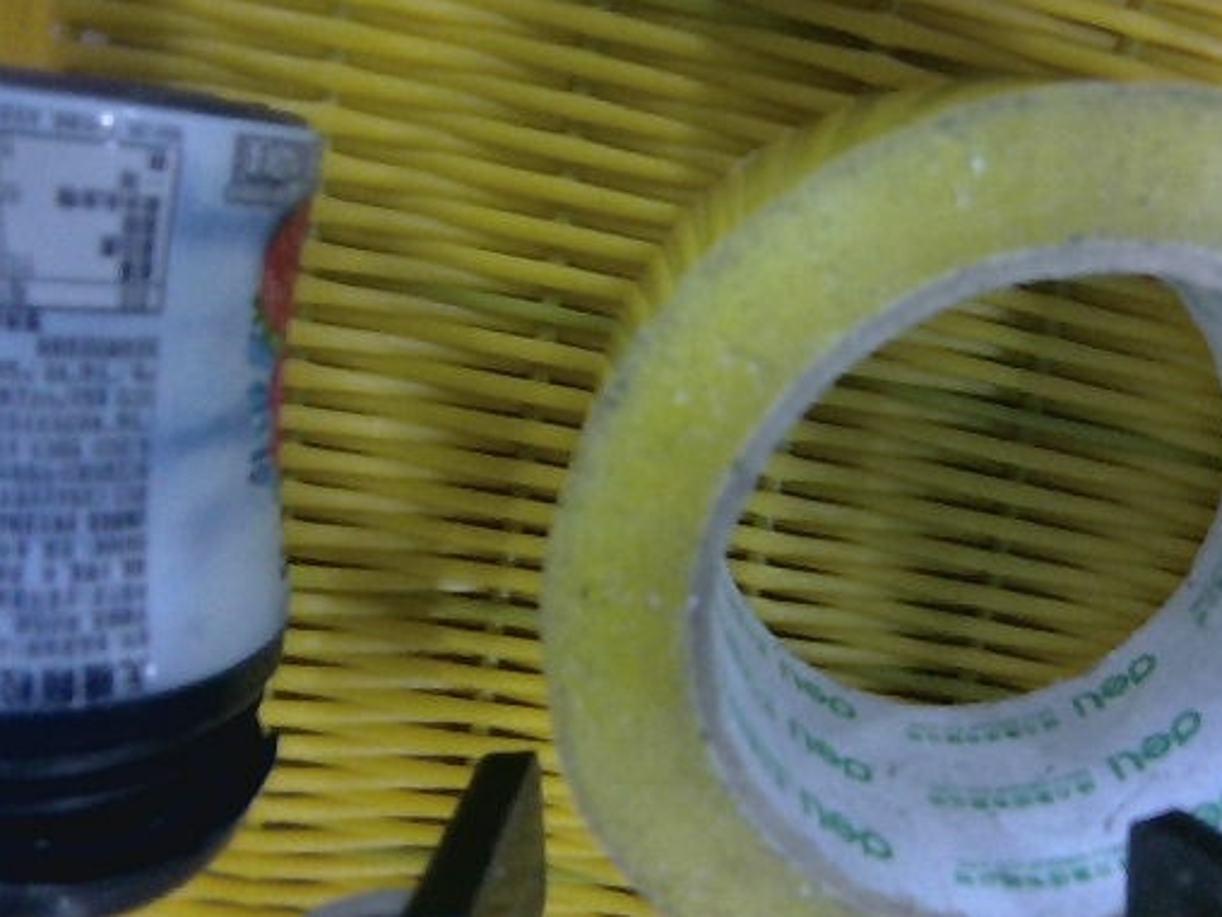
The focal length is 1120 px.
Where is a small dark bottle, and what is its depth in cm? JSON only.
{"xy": [121, 528], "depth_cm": 11.4}
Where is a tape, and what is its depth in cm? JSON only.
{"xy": [939, 528], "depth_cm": 17.1}
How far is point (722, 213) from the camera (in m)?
0.122
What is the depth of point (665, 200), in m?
0.156
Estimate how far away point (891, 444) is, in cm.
16.7
